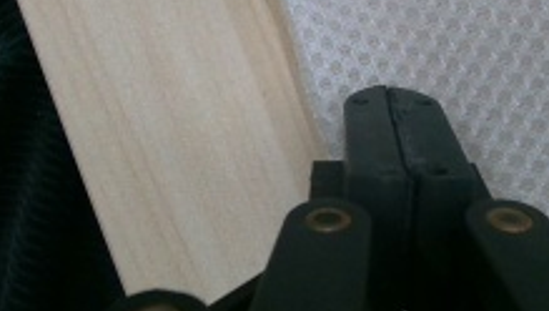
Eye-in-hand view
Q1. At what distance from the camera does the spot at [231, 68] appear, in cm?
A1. 12.2 centimetres

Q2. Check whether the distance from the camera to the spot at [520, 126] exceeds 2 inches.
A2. yes

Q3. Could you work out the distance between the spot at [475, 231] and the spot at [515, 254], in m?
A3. 0.006 metres

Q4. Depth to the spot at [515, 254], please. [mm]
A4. 58 millimetres

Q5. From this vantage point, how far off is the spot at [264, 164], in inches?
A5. 4.7 inches

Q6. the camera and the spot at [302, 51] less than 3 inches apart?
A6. no

